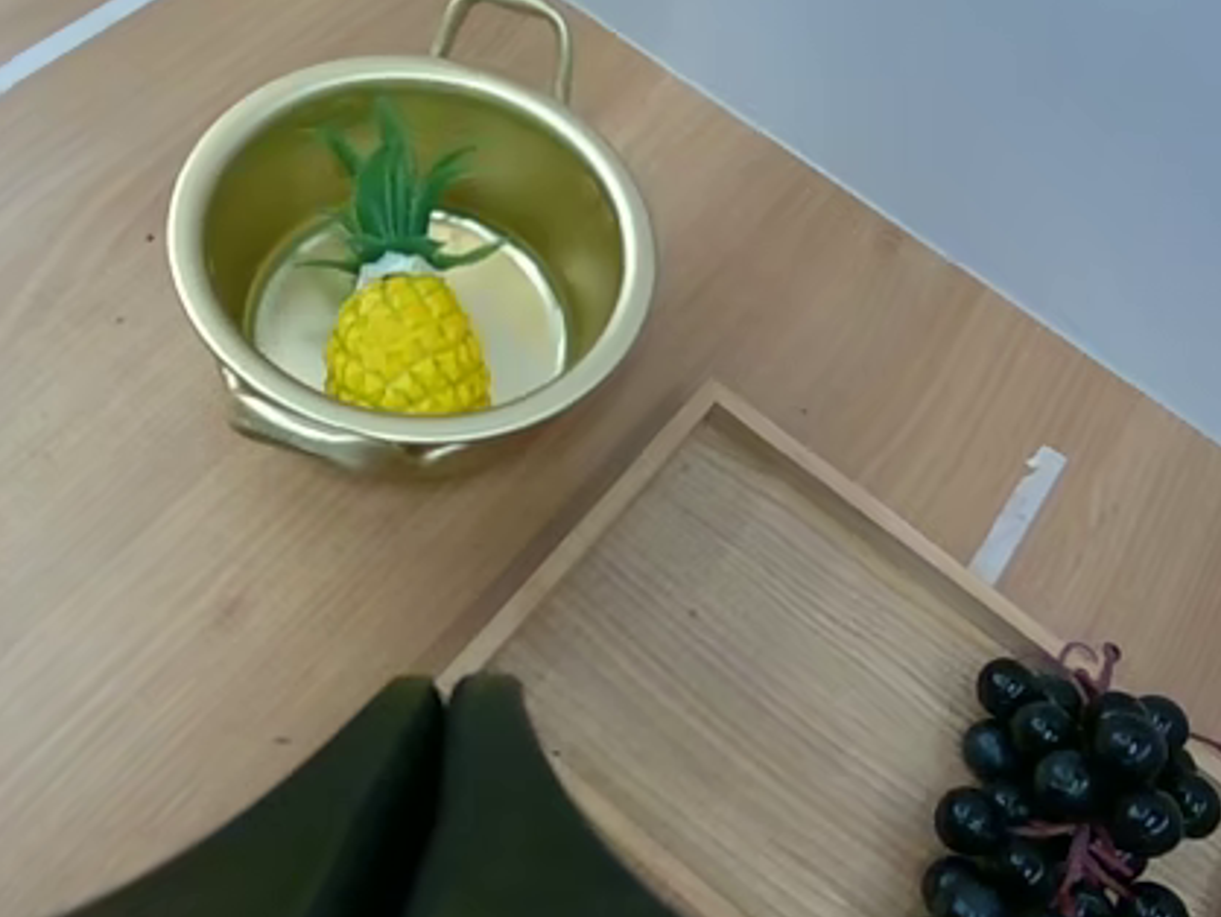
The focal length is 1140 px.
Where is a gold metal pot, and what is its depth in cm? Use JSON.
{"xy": [556, 305], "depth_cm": 46.1}
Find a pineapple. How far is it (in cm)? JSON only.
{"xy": [401, 348], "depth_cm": 37.8}
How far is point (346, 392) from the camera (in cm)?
38.1
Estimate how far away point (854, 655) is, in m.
0.409
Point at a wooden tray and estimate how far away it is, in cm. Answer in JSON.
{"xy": [743, 646], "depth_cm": 40.3}
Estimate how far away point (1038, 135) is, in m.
0.449
